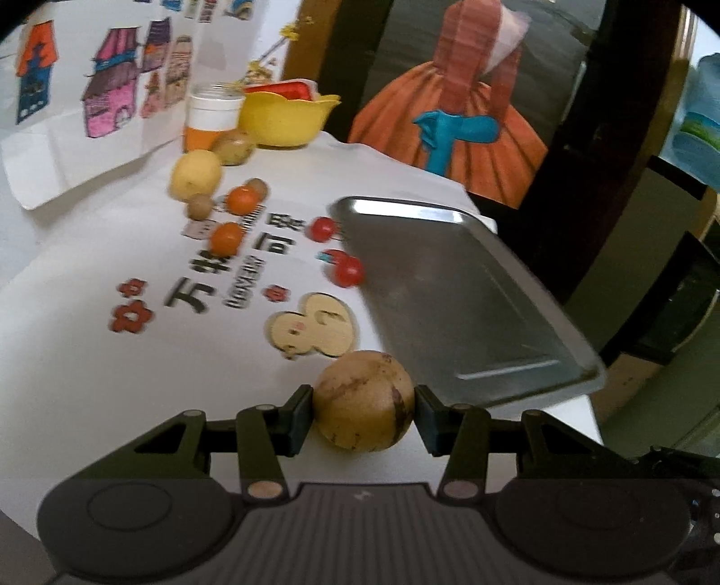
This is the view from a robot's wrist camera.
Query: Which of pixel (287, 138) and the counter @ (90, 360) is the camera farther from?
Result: pixel (287, 138)
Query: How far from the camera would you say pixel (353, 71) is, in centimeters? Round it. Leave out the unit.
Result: 72
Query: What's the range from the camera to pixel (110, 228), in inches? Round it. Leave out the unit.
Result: 9
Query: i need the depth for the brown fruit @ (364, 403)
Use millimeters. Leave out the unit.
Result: 126
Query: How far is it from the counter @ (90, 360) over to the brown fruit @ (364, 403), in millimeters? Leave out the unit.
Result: 159
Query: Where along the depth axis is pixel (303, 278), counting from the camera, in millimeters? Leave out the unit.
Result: 259
